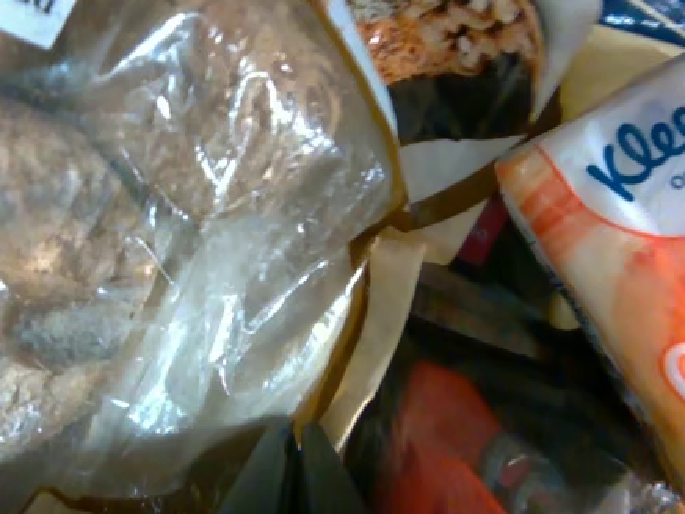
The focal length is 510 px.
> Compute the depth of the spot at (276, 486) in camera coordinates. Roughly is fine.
about 0.07 m
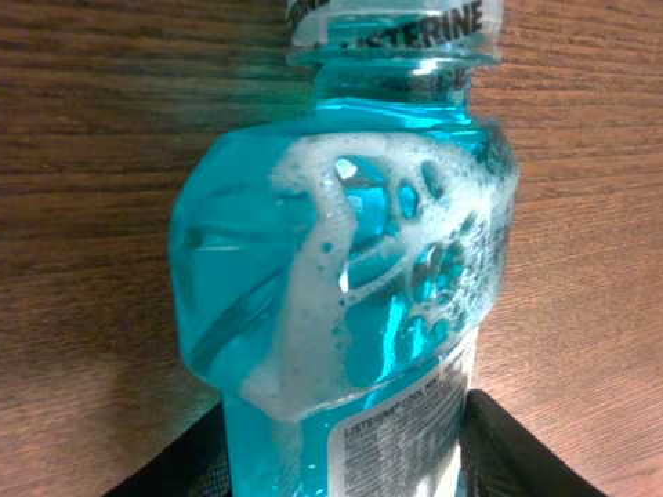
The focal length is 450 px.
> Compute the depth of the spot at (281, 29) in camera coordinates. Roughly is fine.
about 0.09 m
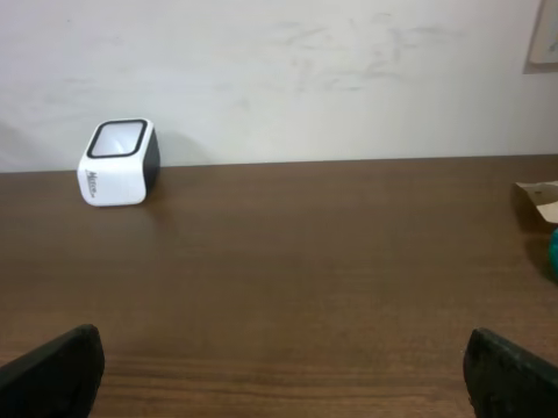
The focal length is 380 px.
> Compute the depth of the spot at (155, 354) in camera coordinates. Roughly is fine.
about 0.30 m
